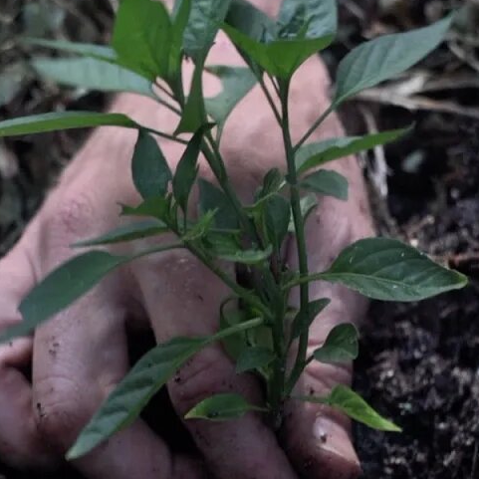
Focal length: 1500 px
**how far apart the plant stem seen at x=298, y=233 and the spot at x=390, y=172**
16.8 centimeters

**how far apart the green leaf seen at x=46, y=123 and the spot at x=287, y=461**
15.1 centimeters

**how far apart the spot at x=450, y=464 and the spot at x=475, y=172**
12.7 centimeters

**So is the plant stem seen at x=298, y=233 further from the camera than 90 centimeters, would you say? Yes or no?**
No

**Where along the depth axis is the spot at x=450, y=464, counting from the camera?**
49.3 centimeters

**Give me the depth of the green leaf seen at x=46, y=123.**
38.3 centimeters

